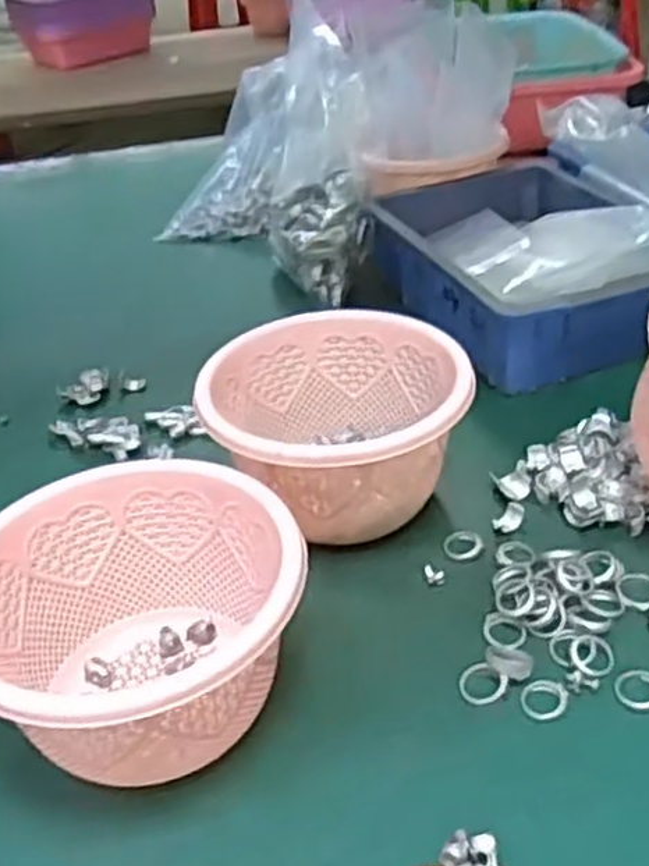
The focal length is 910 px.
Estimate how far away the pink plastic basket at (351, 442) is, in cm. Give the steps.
Opposite edges: (193, 394), (476, 394)
Physical span: about 16.4 cm
Span in the image = 476 - 193 = 283 px
Distance = focal length * physical span / span in the image = 910 * 16.4 / 283 = 52.7 cm
